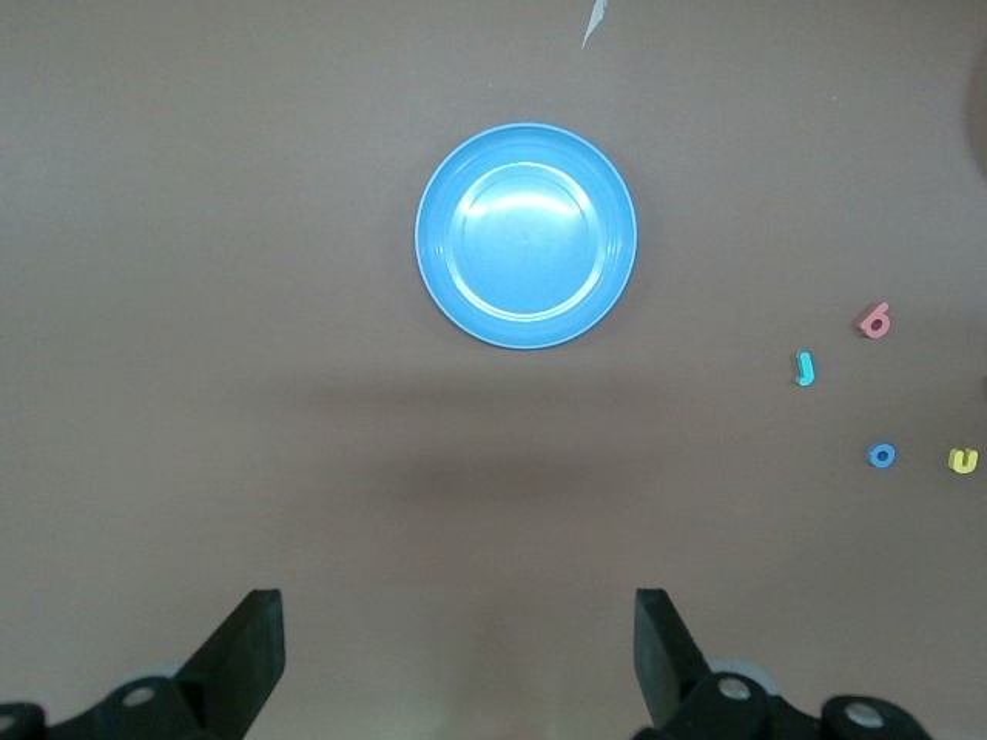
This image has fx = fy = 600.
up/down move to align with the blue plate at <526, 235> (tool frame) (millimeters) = up: 158
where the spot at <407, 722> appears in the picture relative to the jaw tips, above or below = below
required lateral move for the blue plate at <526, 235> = right
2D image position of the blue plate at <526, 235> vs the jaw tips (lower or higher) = higher
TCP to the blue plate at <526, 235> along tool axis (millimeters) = 401
